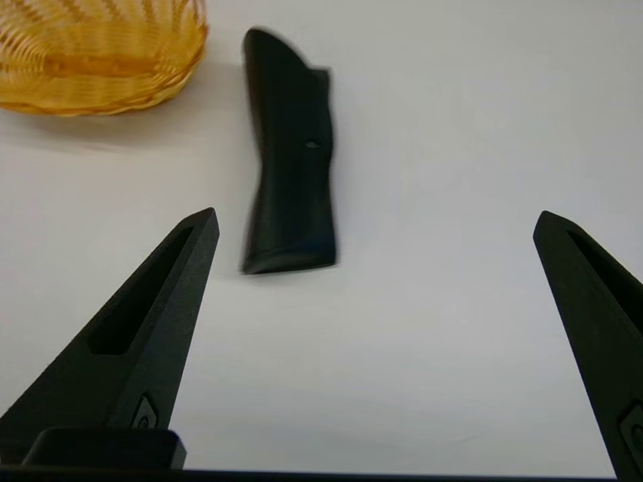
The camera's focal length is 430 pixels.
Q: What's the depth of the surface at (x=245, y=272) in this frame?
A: ~31.1 cm.
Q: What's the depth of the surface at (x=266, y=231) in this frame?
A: ~29.3 cm.
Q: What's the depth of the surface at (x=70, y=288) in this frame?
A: ~30.8 cm.
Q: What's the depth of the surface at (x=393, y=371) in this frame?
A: ~30.1 cm.
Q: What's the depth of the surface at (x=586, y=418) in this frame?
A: ~29.6 cm.
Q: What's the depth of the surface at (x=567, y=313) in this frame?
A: ~10.7 cm.
